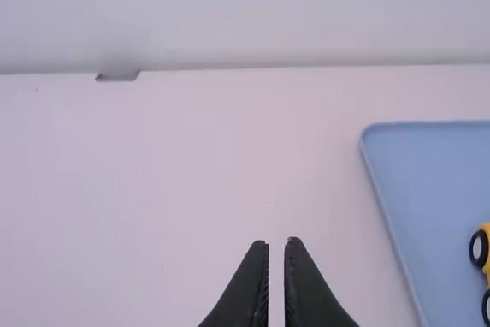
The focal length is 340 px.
(1) would 20 centimeters of forward travel leave the gripper short of the wheel at (479, 246)
Solution: no
(2) Is the target, the wheel at (479, 246), left or right of where the fingers are?
Solution: right
